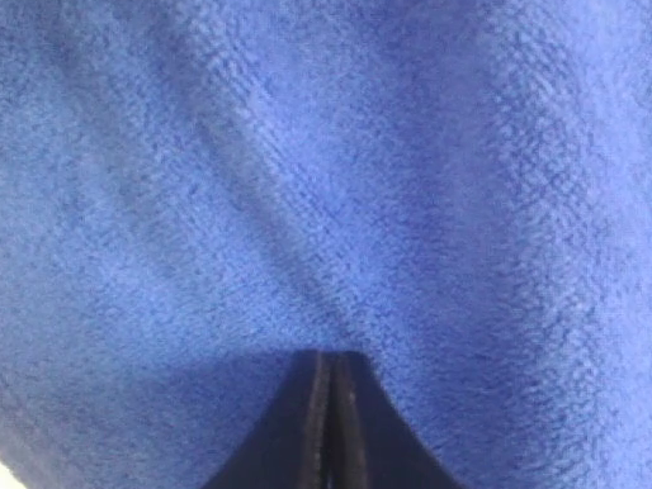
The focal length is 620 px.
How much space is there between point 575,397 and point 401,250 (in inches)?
1.54

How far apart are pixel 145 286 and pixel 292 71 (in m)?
0.044

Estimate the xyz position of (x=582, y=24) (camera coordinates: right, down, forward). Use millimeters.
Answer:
(38, -32, 92)

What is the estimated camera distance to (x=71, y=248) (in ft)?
0.349

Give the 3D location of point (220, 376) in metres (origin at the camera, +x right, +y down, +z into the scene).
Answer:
(-0.019, 0.024, 0.112)

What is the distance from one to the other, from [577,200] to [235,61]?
58 millimetres

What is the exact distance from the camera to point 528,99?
0.095m

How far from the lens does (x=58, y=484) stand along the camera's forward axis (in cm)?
11.6

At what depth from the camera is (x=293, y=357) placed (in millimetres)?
111

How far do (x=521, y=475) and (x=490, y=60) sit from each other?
7.3cm

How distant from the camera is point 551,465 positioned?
11.2 centimetres

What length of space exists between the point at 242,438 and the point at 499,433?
4.6cm

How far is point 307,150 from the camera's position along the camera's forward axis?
0.101 metres

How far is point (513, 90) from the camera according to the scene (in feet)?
0.311

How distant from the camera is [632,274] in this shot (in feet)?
0.343

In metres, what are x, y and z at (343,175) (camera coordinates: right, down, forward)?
(0.003, -0.011, 0.103)

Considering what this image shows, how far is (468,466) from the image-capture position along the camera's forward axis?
11.6 centimetres
